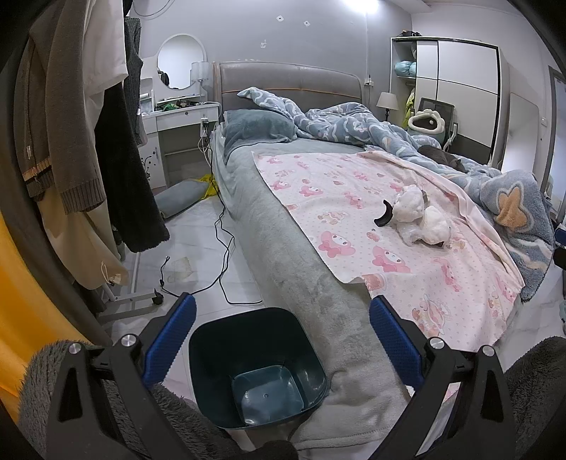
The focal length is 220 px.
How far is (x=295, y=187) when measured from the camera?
0.540 metres

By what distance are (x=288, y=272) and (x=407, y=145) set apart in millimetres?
768

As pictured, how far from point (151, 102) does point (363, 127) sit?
5.287ft

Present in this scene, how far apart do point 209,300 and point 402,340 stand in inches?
31.37

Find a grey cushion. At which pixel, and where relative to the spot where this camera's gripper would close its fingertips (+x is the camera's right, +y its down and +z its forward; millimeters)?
[177,200], offset (-680, -258, 1166)

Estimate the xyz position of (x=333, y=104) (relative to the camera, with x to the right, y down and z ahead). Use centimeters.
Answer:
(50.1, -124.8, 178.5)

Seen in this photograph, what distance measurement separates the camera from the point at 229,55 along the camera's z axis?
1.384 meters

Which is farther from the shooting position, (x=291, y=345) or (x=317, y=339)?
(x=291, y=345)

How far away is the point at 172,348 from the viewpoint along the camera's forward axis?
0.076 meters

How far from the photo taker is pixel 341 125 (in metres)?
1.044

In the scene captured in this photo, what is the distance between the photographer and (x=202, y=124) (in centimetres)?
137.6

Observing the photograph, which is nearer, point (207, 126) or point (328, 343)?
point (328, 343)

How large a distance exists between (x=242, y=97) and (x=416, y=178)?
1.371 metres

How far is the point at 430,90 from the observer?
5.236ft

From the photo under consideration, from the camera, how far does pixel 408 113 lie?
2099 mm

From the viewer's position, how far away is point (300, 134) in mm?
1191

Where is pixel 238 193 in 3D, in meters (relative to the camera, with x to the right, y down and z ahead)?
(-0.164, -0.158, 0.815)

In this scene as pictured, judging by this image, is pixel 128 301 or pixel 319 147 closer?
pixel 128 301

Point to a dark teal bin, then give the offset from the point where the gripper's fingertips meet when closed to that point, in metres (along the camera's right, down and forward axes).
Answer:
(255, 364), offset (-0.072, 0.333, 0.401)
